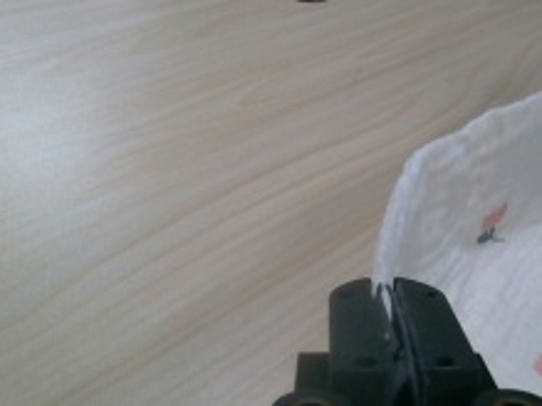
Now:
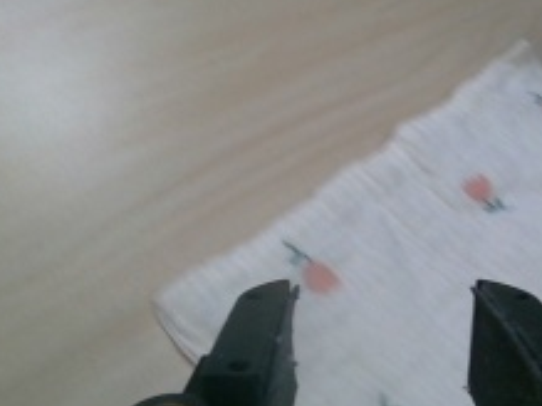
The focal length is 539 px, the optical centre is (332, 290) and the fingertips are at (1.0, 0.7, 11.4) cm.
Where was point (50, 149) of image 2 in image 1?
[20, 196]
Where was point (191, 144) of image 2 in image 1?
[167, 189]
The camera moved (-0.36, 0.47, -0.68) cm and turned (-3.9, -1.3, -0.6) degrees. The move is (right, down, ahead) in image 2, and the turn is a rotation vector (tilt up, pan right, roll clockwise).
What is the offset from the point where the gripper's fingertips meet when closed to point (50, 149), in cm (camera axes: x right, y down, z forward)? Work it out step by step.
Same point in image 1: (20, 196)
Lens distortion: small
With the camera's turn undone = (20, 196) rotated by (3.9, 1.3, 0.6) degrees = (33, 156)
Shift in x = 33 - 50 = -17 px
Pixels from centre = 33 - 332 = -299 px
Depth = (focal length * move right - pixels from centre * move ahead) / shift = (539 * (-0.36) - (-299) * (-0.68)) / (-17) = (-194.04 - 203.32) / (-17) = -397.36 / (-17) = 23.4 cm
Right of the camera = (x - centre x) * depth / focal length = (50 - 332) * 23.4 / 539 = -12.2 cm
Down from the camera = (y - centre y) * depth / focal length = (149 - 290) * 23.4 / 539 = -6.1 cm
From the fingertips = (right, down, depth) - fingertips = (-12.2, -6.1, 23.4) - (1.0, 0.7, 11.4) = (-13.2, -6.8, 12.0) cm
If I closed now, would that point be between the fingertips? no
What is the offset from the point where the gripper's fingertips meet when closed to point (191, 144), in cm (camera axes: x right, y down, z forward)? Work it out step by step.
Same point in image 1: (167, 189)
Lens distortion: small
With the camera's turn undone = (167, 189) rotated by (3.9, 1.3, 0.6) degrees = (179, 150)
Shift in x = 179 - 191 = -12 px
Pixels from centre = 179 - 332 = -153 px
Depth = (focal length * move right - pixels from centre * move ahead) / shift = (539 * (-0.36) - (-153) * (-0.68)) / (-12) = (-194.04 - 104.04) / (-12) = -298.08 / (-12) = 24.8 cm
Right of the camera = (x - centre x) * depth / focal length = (191 - 332) * 24.8 / 539 = -6.5 cm
Down from the camera = (y - centre y) * depth / focal length = (144 - 290) * 24.8 / 539 = -6.7 cm
From the fingertips = (right, down, depth) - fingertips = (-6.5, -6.7, 24.8) - (1.0, 0.7, 11.4) = (-7.5, -7.4, 13.4) cm
If I closed now, would that point be between the fingertips? no
